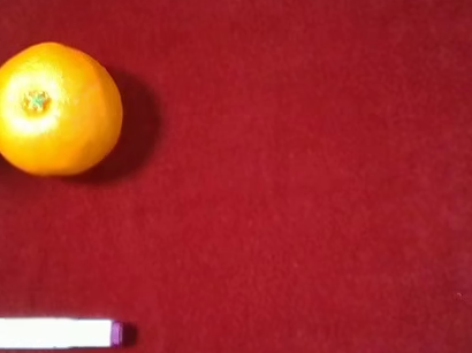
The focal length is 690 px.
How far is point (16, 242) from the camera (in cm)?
42.4
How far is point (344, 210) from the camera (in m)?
0.409
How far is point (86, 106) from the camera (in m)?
0.382
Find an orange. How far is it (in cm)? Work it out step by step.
Location: (53, 101)
Edges: (54, 43), (54, 174)
Span in pixels = 174 - 43 = 131 px
Real span ~ 7.5 cm
Depth = focal length * real span / span in pixels = 690 * 7.5 / 131 = 39.5 cm
